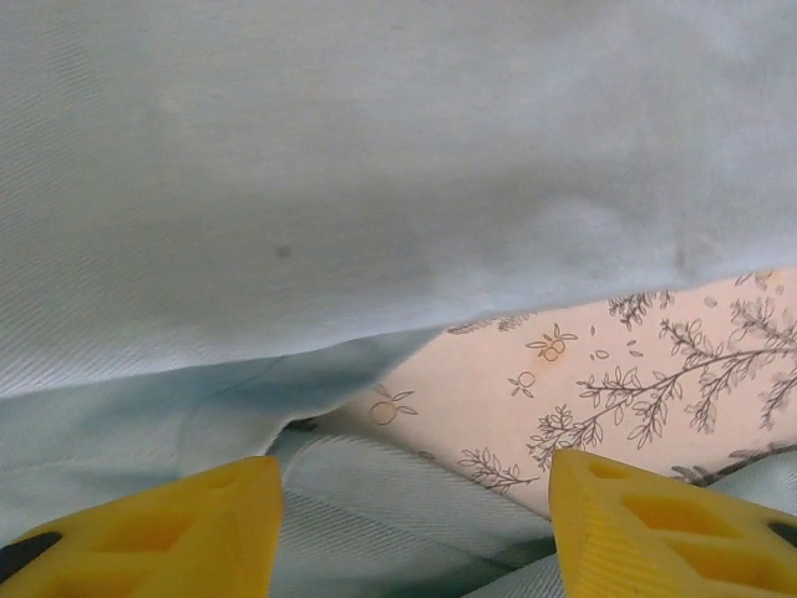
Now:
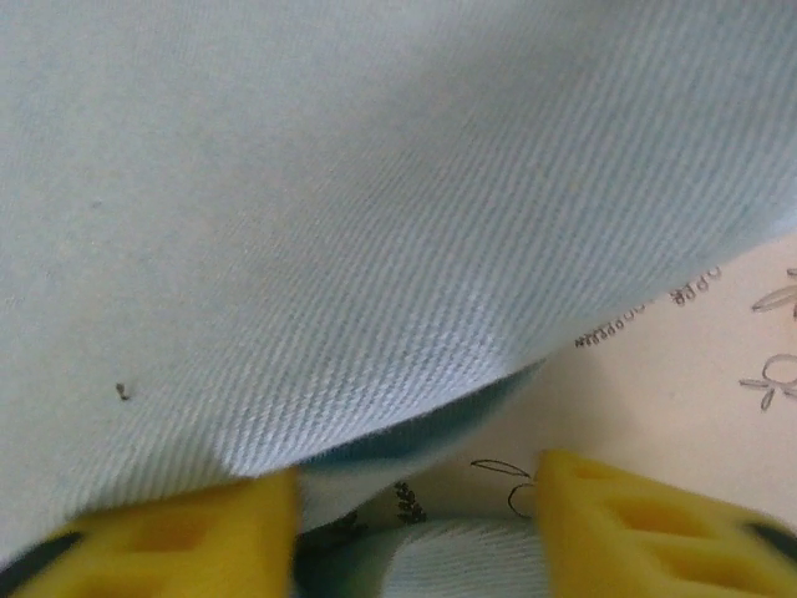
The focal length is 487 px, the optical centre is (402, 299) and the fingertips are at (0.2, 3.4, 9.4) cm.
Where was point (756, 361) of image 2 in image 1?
[516, 371]
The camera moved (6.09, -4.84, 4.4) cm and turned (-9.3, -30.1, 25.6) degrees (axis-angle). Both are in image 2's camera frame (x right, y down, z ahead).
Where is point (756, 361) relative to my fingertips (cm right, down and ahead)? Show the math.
Match in image 1: (516, 371)
Lens distortion: small
Corrected for the turn = (516, 371) rotated by (9.3, 30.1, -25.6) degrees = (860, 157)
Parallax in y = 157 - 361 = -204 px
Pixels from centre = 157 - 299 = -142 px
Depth = (focal length × move down - pixels from centre × move ahead) / parallax = (487 × (-4.84) - (-142) × 4.4) / (-204) = (-2357.08 - (-624.8)) / (-204) = -1732.28 / (-204) = 8.5 cm
Right of the camera = (x - centre x) × depth / focal length = (756 - 402) × 8.5 / 487 = 6.2 cm
Down from the camera = (y - centre y) × depth / focal length = (361 - 299) × 8.5 / 487 = 1.1 cm
From the fingertips = (right, down, depth) - fingertips = (6.2, 1.1, 8.5) - (0.2, 3.4, 9.4) = (6.0, -2.3, -0.9) cm
Between the fingers? no
